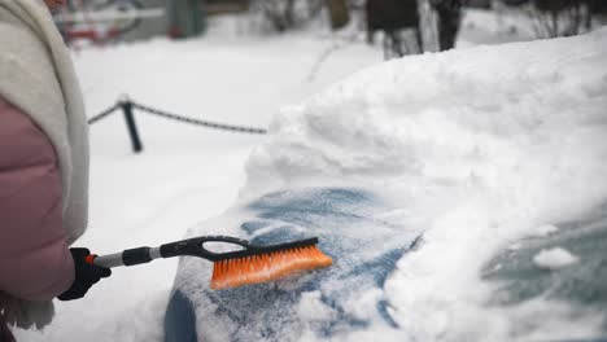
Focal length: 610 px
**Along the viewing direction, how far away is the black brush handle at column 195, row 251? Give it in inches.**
52.9 in.

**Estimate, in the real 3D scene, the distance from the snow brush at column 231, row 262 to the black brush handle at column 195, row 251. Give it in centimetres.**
9.4 cm.

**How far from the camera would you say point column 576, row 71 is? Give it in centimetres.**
124.1 cm.

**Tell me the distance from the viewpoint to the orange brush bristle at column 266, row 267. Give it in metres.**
1.239 m.

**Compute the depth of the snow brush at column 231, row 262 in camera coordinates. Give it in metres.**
1.305 m.

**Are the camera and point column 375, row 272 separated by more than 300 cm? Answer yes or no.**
No.

